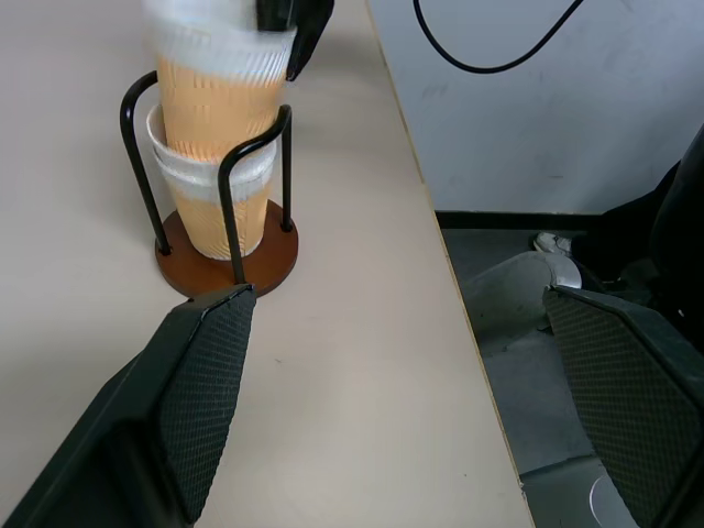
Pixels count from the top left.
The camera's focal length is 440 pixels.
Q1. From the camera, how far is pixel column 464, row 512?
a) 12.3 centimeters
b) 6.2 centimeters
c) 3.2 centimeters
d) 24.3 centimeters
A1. d

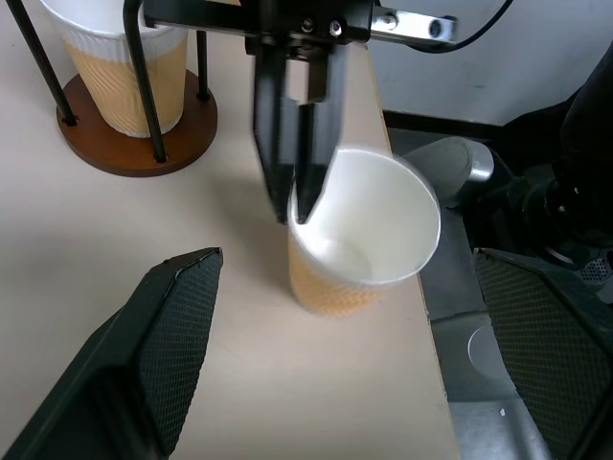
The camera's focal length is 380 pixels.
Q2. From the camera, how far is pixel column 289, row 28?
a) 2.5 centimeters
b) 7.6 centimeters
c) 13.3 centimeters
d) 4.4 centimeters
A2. c

